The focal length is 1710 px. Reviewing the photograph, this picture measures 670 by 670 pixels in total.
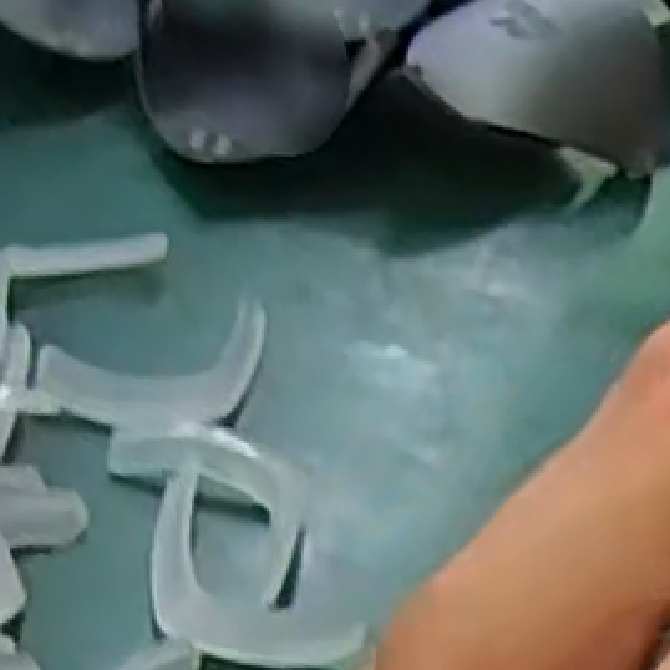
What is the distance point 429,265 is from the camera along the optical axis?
14.15 inches

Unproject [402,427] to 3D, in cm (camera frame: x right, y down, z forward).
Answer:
(1.2, 1.7, 31.8)

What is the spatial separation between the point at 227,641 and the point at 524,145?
0.486 ft

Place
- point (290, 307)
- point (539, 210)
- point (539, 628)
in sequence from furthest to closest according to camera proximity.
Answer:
1. point (539, 210)
2. point (290, 307)
3. point (539, 628)

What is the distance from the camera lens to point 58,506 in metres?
0.293

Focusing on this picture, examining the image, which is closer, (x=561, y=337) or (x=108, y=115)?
(x=561, y=337)

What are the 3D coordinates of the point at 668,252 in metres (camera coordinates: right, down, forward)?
(0.073, -0.018, 0.371)

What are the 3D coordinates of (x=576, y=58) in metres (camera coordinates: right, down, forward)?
(0.055, -0.063, 0.388)

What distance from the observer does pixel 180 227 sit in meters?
0.367

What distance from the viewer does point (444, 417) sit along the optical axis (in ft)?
1.051

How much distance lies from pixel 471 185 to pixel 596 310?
4.4 centimetres

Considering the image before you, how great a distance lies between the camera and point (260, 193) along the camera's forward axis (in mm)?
369

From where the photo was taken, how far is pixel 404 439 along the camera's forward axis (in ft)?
1.038

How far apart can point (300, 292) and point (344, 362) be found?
0.022 metres

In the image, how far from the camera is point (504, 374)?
331mm

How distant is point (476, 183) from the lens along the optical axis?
37.7 cm

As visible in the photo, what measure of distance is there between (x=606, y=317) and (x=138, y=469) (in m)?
0.104

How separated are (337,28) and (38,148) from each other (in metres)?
0.073

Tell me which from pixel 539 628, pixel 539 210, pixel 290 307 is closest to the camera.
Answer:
pixel 539 628

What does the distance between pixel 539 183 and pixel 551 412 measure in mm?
74

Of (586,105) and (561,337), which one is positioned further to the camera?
(586,105)

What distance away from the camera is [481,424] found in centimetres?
32.0

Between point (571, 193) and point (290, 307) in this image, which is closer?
point (290, 307)
